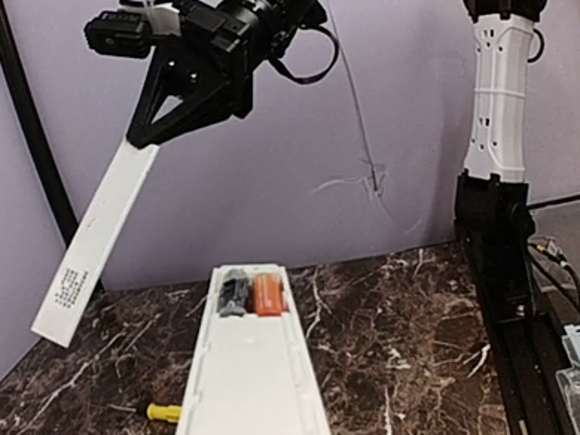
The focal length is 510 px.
Which one is farther, camera-wise: the spot at pixel (342, 18) or the spot at pixel (72, 231)?
spot at pixel (72, 231)
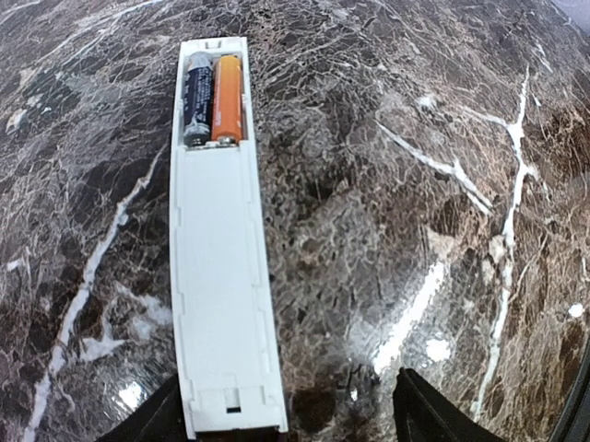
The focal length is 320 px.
Which one is farther, camera-wise: the spot at pixel (441, 369) or the spot at pixel (241, 11)?
spot at pixel (241, 11)
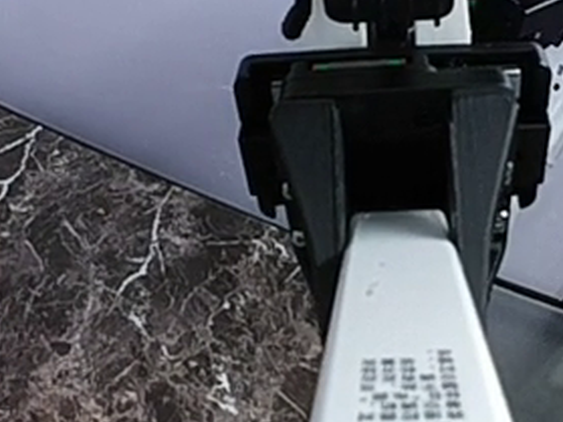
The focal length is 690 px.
Which one is farther, camera-wise: the spot at pixel (360, 91) or the spot at pixel (124, 322)?
spot at pixel (124, 322)
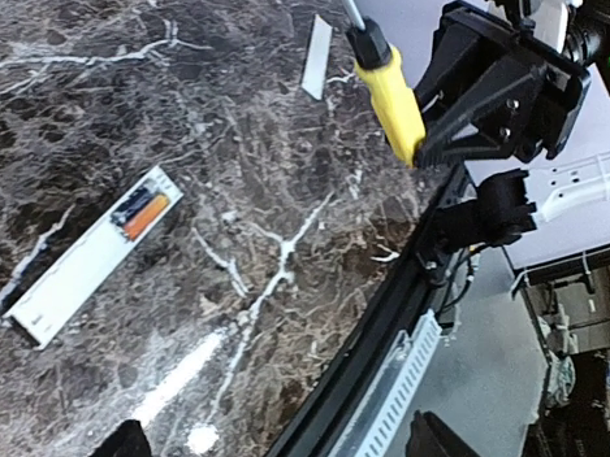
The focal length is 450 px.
Which one is farther, camera-wise: the spot at pixel (479, 172) or the spot at pixel (115, 451)?
spot at pixel (479, 172)
